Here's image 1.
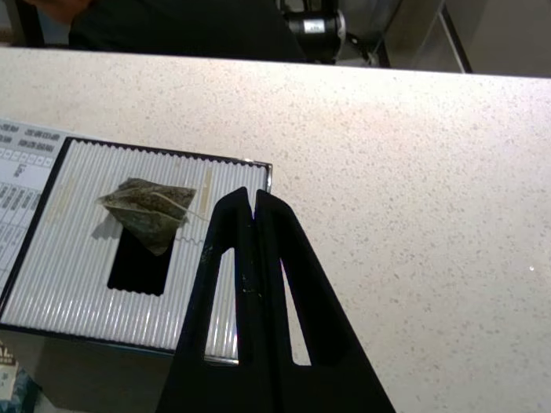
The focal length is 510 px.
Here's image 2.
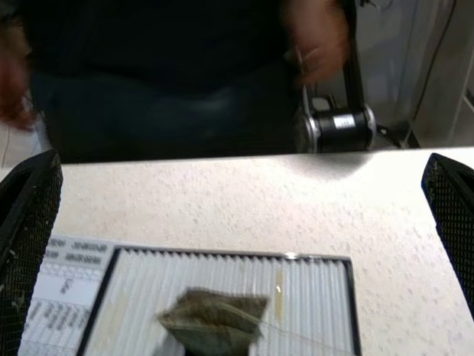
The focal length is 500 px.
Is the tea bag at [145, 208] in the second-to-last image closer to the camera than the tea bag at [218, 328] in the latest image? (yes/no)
No.
